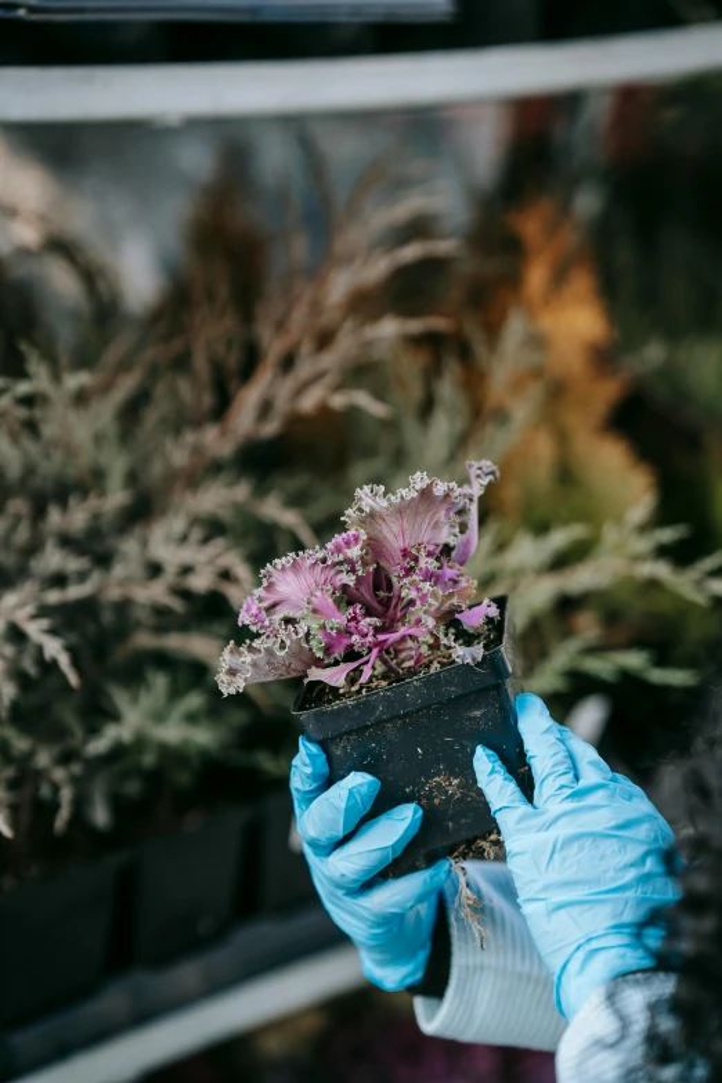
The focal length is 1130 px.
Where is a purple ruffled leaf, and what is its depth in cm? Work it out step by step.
Pixel: (407, 519)
Opposite edges: (352, 529), (468, 498)
Apparent span = √((468 - 352)² + (529 - 498)²) = 120 px
Actual span ≈ 6.2 cm
Depth = focal length × actual span / apparent span = 1130 × 6.2 / 120 = 58.4 cm
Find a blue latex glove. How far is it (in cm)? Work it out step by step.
Pixel: (580, 858)
Opposite edges: (533, 697), (616, 977)
Apparent span = √((616 - 533)² + (977 - 697)²) = 292 px
Actual span ≈ 15.7 cm
Depth = focal length × actual span / apparent span = 1130 × 15.7 / 292 = 60.8 cm
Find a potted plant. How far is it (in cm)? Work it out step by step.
Pixel: (394, 654)
Opposite edges: (356, 494), (444, 854)
Apparent span = √((444 - 356)² + (854 - 494)²) = 371 px
Actual span ≈ 19.6 cm
Depth = focal length × actual span / apparent span = 1130 × 19.6 / 371 = 59.7 cm
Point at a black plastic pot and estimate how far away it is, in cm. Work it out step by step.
Pixel: (428, 746)
Opposite edges: (334, 779), (511, 693)
Apparent span = √((511 - 334)² + (779 - 693)²) = 197 px
Actual span ≈ 10.6 cm
Depth = focal length × actual span / apparent span = 1130 × 10.6 / 197 = 60.8 cm
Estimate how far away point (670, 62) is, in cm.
90.9
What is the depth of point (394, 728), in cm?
60.5
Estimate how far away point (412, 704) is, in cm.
59.5
